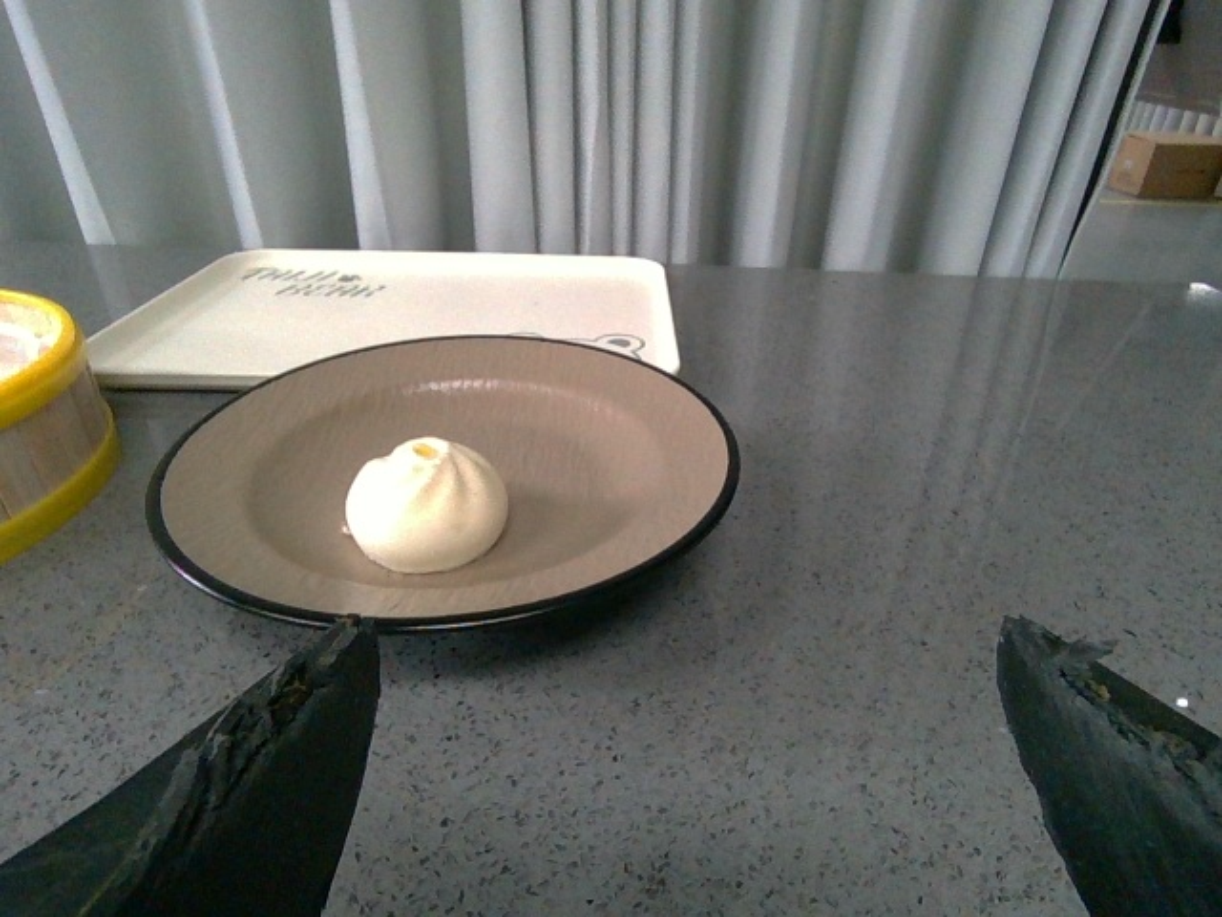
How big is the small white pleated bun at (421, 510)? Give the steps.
Physical size ≈ 5.6 cm
Edge pixels: (358, 542), (498, 472)
Size in the image = √((498 − 358)² + (542 − 472)²) = 157 px
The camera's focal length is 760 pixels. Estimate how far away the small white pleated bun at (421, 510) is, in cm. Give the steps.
Depth = focal length × physical size ÷ size in the image = 760 × 5.6 ÷ 157 = 27.1 cm
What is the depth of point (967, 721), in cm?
24.9
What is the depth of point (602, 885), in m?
0.199
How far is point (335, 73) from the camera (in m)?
0.655
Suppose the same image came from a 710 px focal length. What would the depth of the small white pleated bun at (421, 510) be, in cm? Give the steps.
Depth = focal length × physical size ÷ size in the image = 710 × 5.6 ÷ 157 = 25.3 cm
